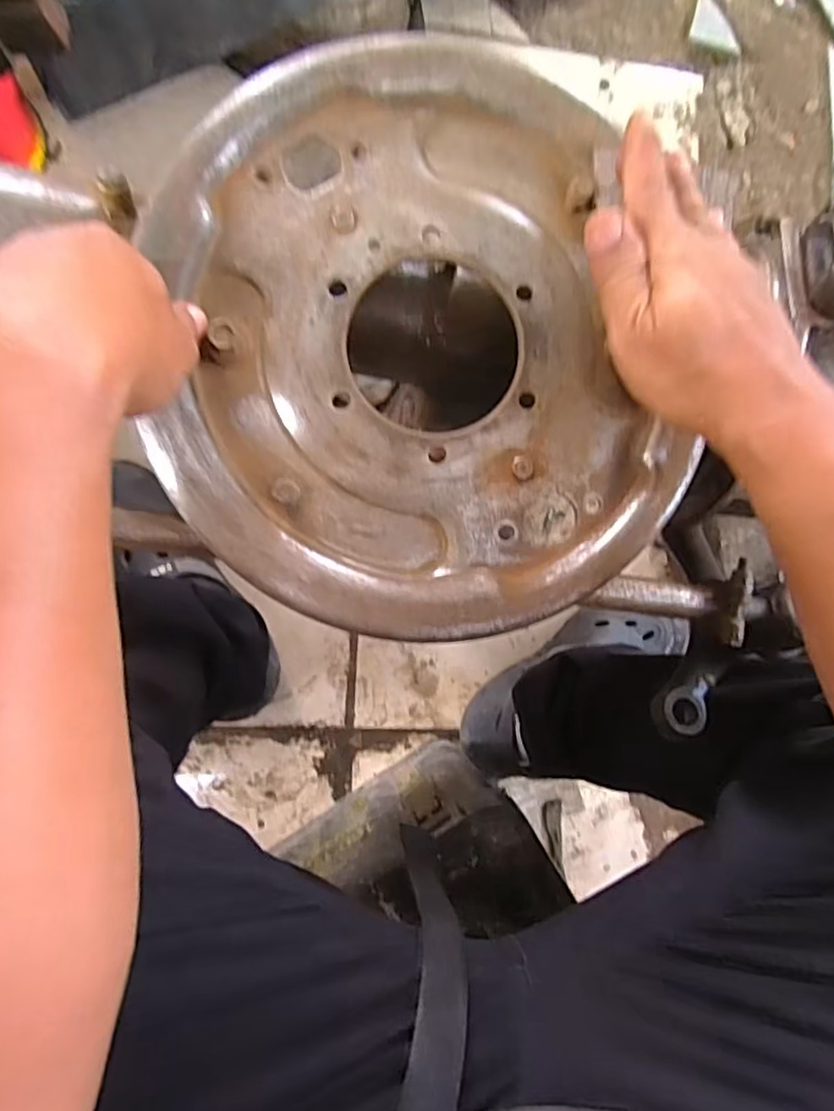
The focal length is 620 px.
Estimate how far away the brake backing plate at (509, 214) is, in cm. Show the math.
Edge pixels: (418, 34), (418, 640)
Physical size ≈ 31.3 cm
Apparent size = 640 − 34 = 606 px
Distance = focal length × physical size ÷ apparent size = 620 × 31.3 ÷ 606 = 32.0 cm
